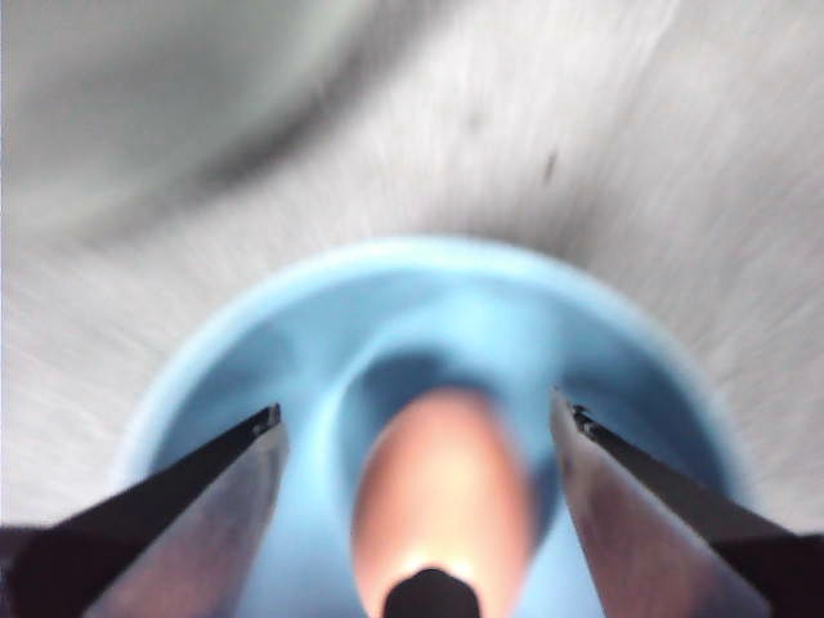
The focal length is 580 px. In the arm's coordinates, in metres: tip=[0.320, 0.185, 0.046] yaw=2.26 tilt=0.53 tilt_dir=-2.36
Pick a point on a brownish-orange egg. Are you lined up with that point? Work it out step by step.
Brownish-orange egg: pixel (446, 491)
Spot straight below the gripper: (421, 419)
Error right in the image ≈ 0.005 m
Error up in the image ≈ -0.014 m
Image right, in the arm's axes = (cos(yaw), sin(yaw)) = (cos(2.26), sin(2.26)) = (-0.636, 0.772)
Image up, in the arm's axes = (-sin(yaw), cos(yaw)) = (-0.772, -0.636)
Move = error right × image right + error up × image up = 0.005 × (-0.636, 0.772) + (-0.014) × (-0.772, -0.636) = (0.008, 0.013) m
New position = tip + move = (0.320, 0.185) + (0.008, 0.013) = (0.328, 0.198) m
Distance to move = √(0.008² + 0.013²) = 0.015 m
Lined up (within 0.02 m)? 0.015 < 0.02, so yes
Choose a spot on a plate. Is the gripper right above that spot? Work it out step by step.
Plate: pixel (258, 372)
Spot straight below the gripper: (421, 419)
Error right in the image ≈ -0.035 m
Error up in the image ≈ 0.009 m
Image right, in the arm's axes = (cos(yaw), sin(yaw)) = (cos(2.26), sin(2.26)) = (-0.636, 0.772)
Image up, in the arm's axes = (-sin(yaw), cos(yaw)) = (-0.772, -0.636)
Move = error right × image right + error up × image up = -0.035 × (-0.636, 0.772) + 0.009 × (-0.772, -0.636) = (0.015, -0.033) m
New position = tip + move = (0.320, 0.185) + (0.015, -0.033) = (0.335, 0.152) m
Distance to move = √(0.015² + (-0.033)²) = 0.036 m
Lined up (within 0.02 m)? 0.036 ≥ 0.02, so no
